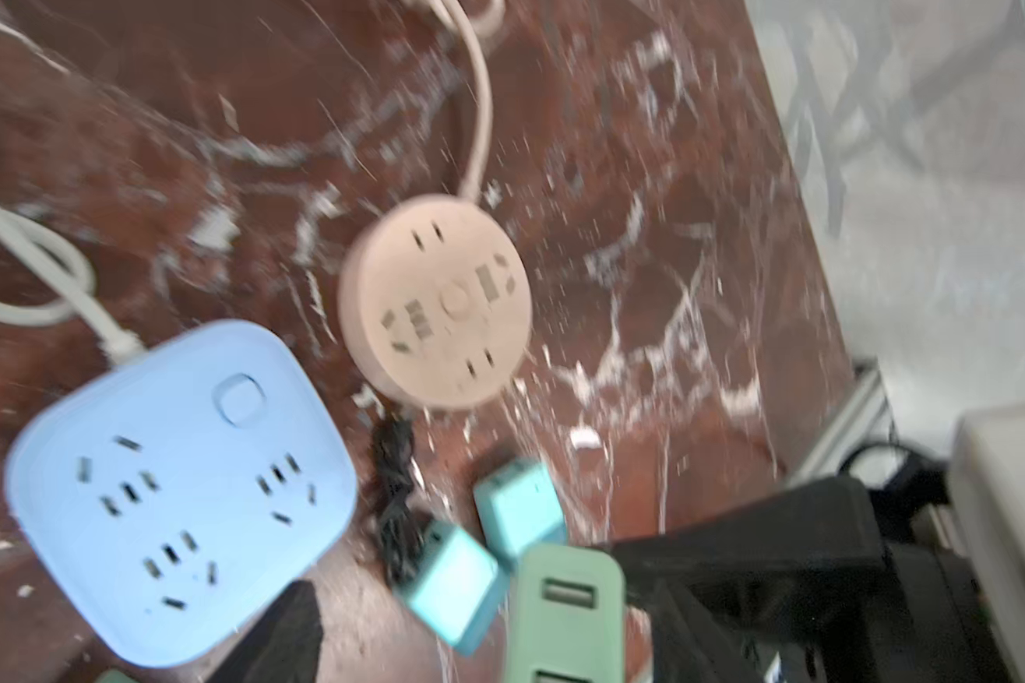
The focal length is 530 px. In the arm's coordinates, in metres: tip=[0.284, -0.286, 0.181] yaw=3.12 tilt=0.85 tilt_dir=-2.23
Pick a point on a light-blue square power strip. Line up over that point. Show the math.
Light-blue square power strip: at (181, 488)
Where the gripper would land: (280, 509)
Offset right in the picture ≈ -0.035 m
Offset up in the picture ≈ 0.009 m
Picture right, in the arm's axes = (cos(yaw), sin(yaw)) = (cos(3.12), sin(3.12)) = (-1.000, 0.022)
Picture up, in the arm's axes = (-sin(yaw), cos(yaw)) = (-0.022, -1.000)
Move = offset right × picture right + offset up × picture up = -0.035 × (-1.000, 0.022) + 0.009 × (-0.022, -1.000) = (0.035, -0.010) m
New position = tip + move = (0.284, -0.286) + (0.035, -0.010) = (0.319, -0.296) m
Distance to move = √(0.035² + (-0.010)²) = 0.036 m
Lined up before moving (within 0.02 m)? 0.036 ≥ 0.02, so no
